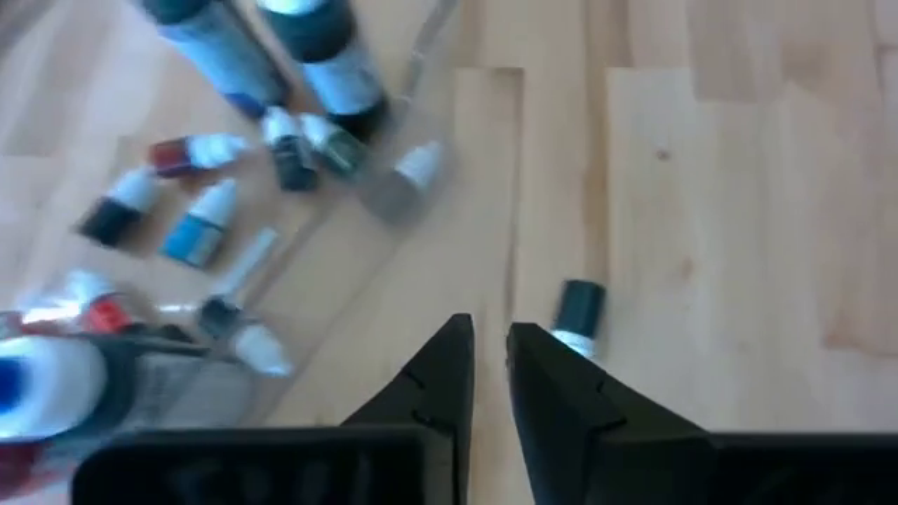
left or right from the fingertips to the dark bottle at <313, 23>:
left
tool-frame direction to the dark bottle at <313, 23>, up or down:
up
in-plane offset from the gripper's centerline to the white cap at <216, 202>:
13.5 cm to the left, 0.1 cm up
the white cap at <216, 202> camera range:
23.7 cm
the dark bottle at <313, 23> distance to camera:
17.1 cm
